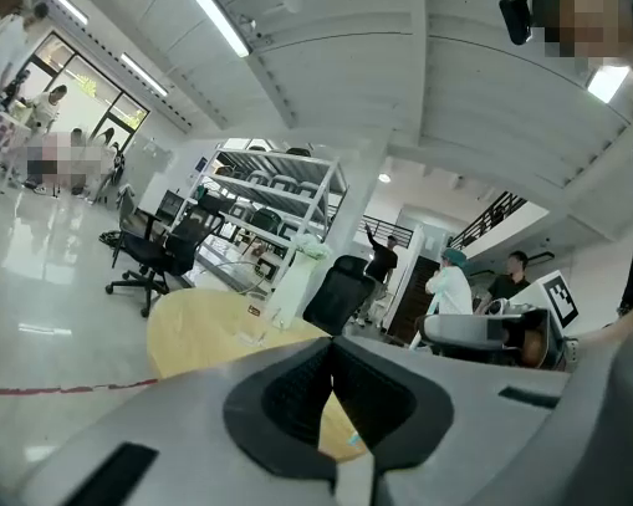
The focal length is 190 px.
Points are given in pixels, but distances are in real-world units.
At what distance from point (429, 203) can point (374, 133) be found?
5774 mm

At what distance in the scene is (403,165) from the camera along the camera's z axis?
6.902m

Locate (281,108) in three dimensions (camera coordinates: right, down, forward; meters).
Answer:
(-0.547, -2.155, 2.377)

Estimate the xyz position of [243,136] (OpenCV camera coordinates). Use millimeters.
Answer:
(-1510, -2349, 3312)

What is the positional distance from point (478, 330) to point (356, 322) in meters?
3.575

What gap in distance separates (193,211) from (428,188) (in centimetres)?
788.9

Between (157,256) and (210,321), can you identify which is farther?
(157,256)

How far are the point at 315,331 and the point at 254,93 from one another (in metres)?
3.422

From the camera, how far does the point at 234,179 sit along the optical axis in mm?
2077

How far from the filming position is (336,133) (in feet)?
7.898

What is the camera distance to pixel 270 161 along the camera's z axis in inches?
84.52

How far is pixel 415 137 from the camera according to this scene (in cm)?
177.5

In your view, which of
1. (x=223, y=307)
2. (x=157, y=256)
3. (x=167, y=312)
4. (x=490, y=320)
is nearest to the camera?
(x=490, y=320)

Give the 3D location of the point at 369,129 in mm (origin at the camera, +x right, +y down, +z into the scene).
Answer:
(704, -1657, 2181)

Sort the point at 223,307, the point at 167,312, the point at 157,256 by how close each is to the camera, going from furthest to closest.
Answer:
the point at 157,256
the point at 223,307
the point at 167,312

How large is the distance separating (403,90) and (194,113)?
4618 mm

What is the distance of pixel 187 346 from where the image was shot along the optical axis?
0.899 ft

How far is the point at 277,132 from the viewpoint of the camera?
2895 mm

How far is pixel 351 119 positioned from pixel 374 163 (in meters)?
0.860

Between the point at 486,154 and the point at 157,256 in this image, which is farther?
the point at 486,154

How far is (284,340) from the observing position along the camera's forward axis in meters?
0.492

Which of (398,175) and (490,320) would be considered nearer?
(490,320)

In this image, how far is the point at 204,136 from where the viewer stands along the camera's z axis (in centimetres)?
384.7
